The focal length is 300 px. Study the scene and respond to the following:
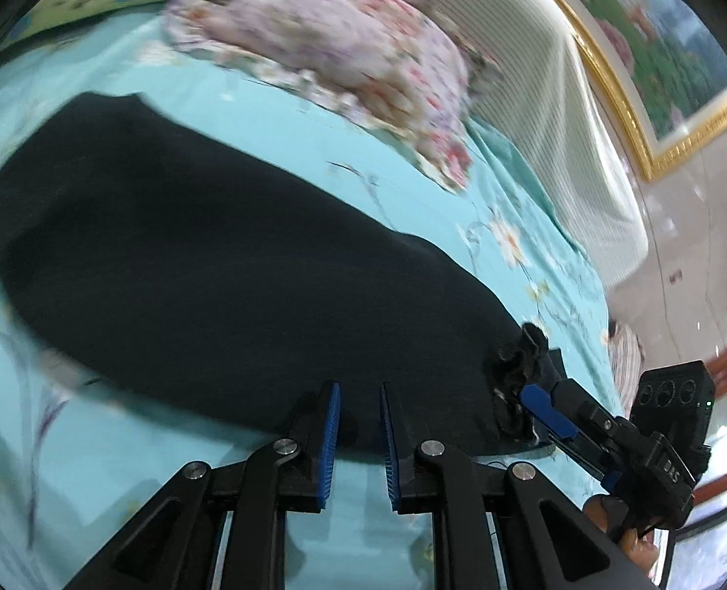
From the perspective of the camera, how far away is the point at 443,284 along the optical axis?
22.3 centimetres

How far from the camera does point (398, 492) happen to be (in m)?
0.06

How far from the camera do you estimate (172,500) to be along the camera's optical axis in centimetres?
4.8

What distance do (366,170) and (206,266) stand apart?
0.670ft

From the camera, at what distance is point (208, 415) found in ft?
0.35

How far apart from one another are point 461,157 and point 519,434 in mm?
397

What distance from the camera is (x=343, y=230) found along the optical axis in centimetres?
18.3

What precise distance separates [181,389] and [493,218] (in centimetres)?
48.2

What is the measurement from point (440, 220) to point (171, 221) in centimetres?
27.9

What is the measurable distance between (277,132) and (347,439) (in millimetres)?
239

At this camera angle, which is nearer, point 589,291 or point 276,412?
point 276,412

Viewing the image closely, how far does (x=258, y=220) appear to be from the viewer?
5.73 inches

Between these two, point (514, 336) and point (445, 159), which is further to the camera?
point (445, 159)

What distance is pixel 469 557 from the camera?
0.120 feet

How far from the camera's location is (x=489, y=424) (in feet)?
0.68

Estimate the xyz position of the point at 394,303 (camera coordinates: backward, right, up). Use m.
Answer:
(-0.186, 0.019, -0.005)

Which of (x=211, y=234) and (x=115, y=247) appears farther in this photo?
(x=211, y=234)

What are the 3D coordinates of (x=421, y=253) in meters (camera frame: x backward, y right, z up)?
(-0.221, 0.043, 0.031)

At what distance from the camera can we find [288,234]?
156 mm

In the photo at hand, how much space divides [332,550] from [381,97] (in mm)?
432

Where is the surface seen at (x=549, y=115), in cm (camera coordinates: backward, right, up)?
(-43.8, 37.3, 36.8)

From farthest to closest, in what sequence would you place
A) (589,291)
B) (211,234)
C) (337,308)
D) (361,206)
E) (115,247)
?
(589,291)
(361,206)
(337,308)
(211,234)
(115,247)

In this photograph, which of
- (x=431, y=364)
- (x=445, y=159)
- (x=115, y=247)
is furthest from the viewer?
(x=445, y=159)
